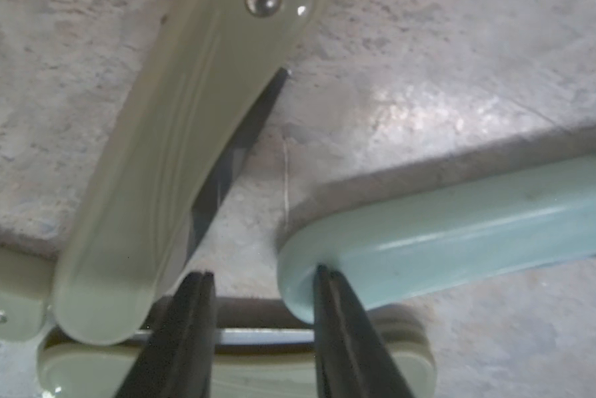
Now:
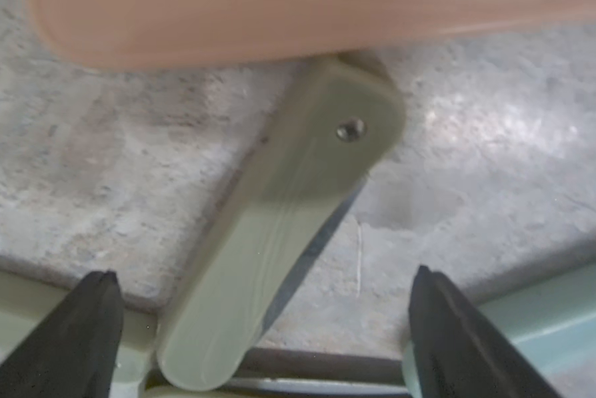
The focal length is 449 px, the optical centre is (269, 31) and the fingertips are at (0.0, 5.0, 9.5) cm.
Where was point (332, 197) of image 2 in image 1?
[244, 96]
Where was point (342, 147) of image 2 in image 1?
[252, 24]
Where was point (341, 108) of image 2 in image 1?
out of view
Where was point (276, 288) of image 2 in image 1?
[183, 218]
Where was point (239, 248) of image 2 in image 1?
[134, 165]
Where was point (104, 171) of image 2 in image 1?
out of view
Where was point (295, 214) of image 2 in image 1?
[199, 118]
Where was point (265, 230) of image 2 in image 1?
[164, 140]
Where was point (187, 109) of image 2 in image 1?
out of view
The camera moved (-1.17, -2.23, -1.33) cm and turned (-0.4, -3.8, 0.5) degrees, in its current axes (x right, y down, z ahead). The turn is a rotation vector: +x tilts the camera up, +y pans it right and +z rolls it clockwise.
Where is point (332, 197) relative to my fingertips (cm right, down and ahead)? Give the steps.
Match in image 1: (244, 96)
Lens distortion: small
Corrected for the turn = (244, 96) rotated by (0.4, 3.8, -0.5) degrees = (274, 93)
Parallax in y = 93 − 197 = -104 px
Pixels from centre = 93 − 31 = 62 px
Depth = (focal length × move down − pixels from centre × move ahead) / parallax = (449 × (-2.23) − 62 × (-1.33)) / (-104) = (-1001.27 − (-82.46)) / (-104) = -918.81 / (-104) = 8.8 cm
Right of the camera ≈ 1.2 cm
Down from the camera ≈ 3.0 cm
From the fingertips = (right, down, depth) − fingertips = (1.2, 3.0, 8.8) − (0.0, 5.0, 9.5) = (1.2, -2.0, -0.7) cm
Between the fingers? no
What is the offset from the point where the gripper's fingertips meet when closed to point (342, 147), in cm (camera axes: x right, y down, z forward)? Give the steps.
Match in image 1: (252, 24)
Lens distortion: small
Corrected for the turn = (252, 24) rotated by (0.4, 3.8, -0.5) degrees = (282, 21)
Parallax in y = 21 − 147 = -126 px
Pixels from centre = 21 − 31 = -10 px
Depth = (focal length × move down − pixels from centre × move ahead) / parallax = (449 × (-2.23) − (-10) × (-1.33)) / (-126) = (-1001.27 − 13.3) / (-126) = -1014.57 / (-126) = 8.1 cm
Right of the camera ≈ 1.3 cm
Down from the camera ≈ 1.9 cm
From the fingertips = (right, down, depth) − fingertips = (1.3, 1.9, 8.1) − (0.0, 5.0, 9.5) = (1.3, -3.1, -1.4) cm
Between the fingers? no
